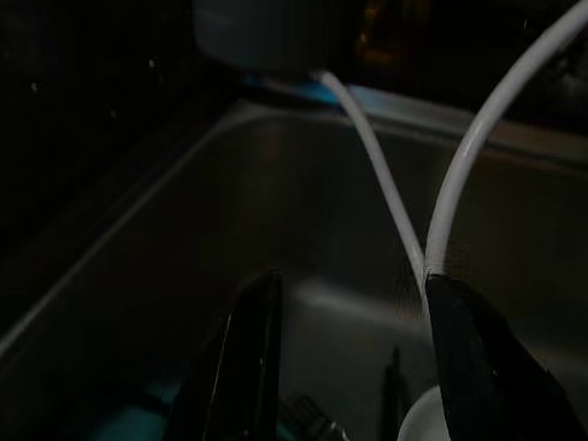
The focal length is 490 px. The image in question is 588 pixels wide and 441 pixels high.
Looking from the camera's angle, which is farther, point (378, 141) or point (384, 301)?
point (384, 301)

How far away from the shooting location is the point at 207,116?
13.50 inches

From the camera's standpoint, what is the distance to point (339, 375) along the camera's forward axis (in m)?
0.43

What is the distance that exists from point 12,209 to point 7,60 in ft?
0.55

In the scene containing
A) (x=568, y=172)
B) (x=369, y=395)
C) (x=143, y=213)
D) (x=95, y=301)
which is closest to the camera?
(x=95, y=301)

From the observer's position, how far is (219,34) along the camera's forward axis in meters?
0.34

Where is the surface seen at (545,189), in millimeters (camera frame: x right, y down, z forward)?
(188, -23, 356)

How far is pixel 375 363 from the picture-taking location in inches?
17.30

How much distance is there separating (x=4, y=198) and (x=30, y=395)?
0.09m

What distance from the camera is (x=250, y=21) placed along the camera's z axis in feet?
1.07

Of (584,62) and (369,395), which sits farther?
(369,395)

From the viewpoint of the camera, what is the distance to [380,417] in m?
0.41

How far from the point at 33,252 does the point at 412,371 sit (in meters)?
0.34

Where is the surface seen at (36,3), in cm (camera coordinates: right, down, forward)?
(-21.9, -18.6, 42.2)

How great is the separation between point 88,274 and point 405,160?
0.801ft

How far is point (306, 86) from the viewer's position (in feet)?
1.23

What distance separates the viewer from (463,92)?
14.36 inches

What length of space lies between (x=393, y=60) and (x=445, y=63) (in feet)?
0.15

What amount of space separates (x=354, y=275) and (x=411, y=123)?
15.6cm

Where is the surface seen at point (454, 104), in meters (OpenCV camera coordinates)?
(0.122, -0.088, 0.363)

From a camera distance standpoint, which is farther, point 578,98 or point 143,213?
point 578,98

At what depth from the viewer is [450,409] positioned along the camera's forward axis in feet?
0.30

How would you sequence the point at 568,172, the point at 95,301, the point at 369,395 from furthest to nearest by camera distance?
the point at 369,395 → the point at 568,172 → the point at 95,301
